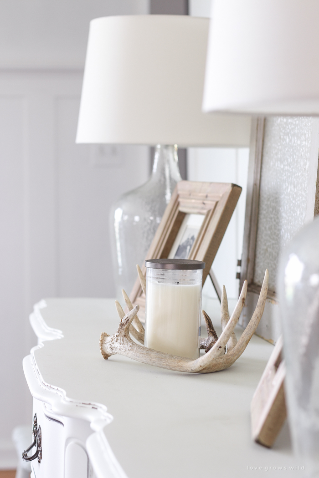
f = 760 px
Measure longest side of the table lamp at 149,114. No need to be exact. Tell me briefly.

It comes to about 0.6 m.

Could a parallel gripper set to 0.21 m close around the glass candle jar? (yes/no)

Yes.

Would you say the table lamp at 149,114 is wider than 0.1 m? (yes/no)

Yes.

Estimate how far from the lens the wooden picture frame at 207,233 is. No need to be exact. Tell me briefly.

Approximately 1.4 m.

